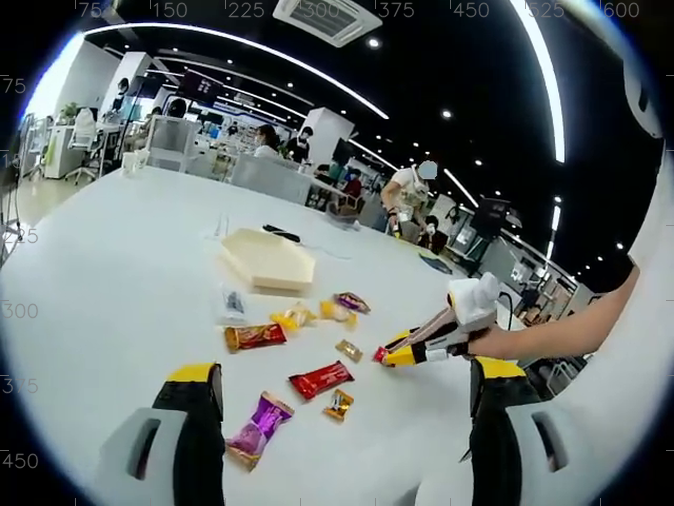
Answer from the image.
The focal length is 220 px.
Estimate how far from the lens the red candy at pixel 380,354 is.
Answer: Somewhere near 0.35 m.
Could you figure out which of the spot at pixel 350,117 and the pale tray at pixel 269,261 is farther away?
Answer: The spot at pixel 350,117.
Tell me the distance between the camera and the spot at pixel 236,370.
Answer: Approximately 0.21 m.
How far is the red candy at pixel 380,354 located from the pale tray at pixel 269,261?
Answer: Just about 0.30 m.
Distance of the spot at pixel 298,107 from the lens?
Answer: It's 5.20 m away.
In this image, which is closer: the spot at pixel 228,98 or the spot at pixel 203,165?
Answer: That would be the spot at pixel 203,165.
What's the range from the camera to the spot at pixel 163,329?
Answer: It's roughly 0.20 m from the lens.
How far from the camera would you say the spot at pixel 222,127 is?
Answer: About 4.71 m from the camera.
